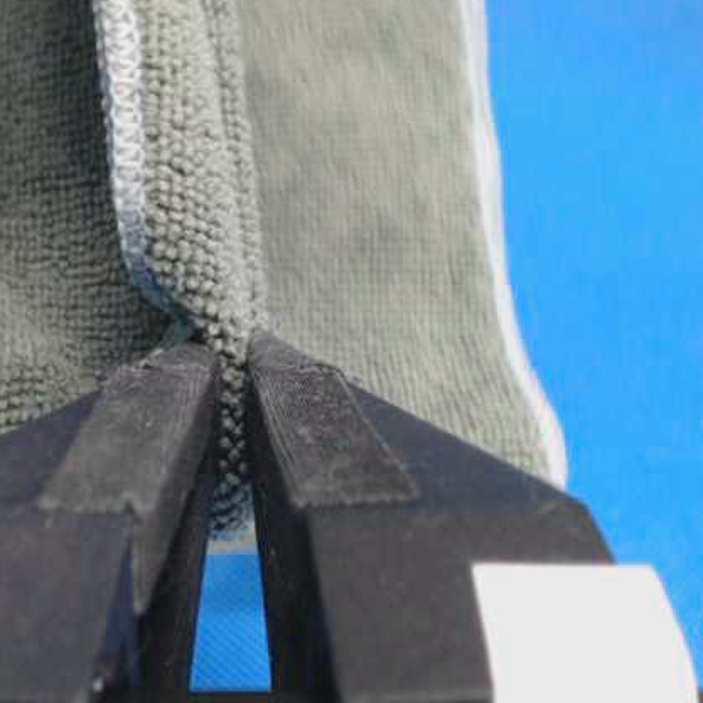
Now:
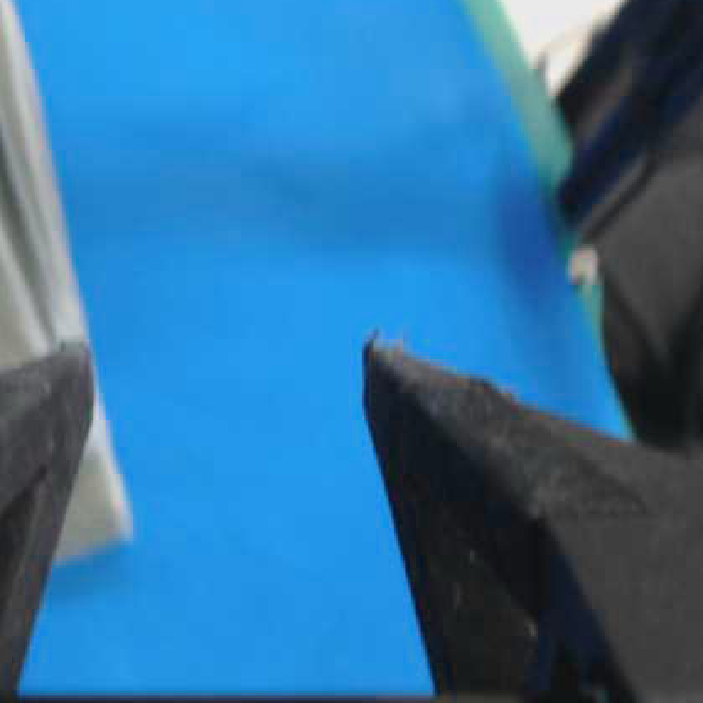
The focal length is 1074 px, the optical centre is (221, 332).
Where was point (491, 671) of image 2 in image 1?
on the gripper
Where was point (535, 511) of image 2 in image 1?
on the gripper
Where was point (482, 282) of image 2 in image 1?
out of view
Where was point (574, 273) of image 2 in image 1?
out of view
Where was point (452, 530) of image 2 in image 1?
on the gripper
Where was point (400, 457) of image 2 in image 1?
on the gripper
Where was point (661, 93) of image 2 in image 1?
out of view
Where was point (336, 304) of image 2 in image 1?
out of view
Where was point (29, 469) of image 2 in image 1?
on the gripper
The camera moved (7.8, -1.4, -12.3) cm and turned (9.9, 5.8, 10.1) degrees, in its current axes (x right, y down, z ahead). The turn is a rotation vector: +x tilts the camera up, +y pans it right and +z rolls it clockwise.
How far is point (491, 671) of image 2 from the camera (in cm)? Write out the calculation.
Match in image 1: it moves with the camera, so can't triangulate
Estimated depth ≈ 12.0 cm
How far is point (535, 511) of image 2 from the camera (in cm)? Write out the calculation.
Match in image 1: it moves with the camera, so can't triangulate
Estimated depth ≈ 9.6 cm
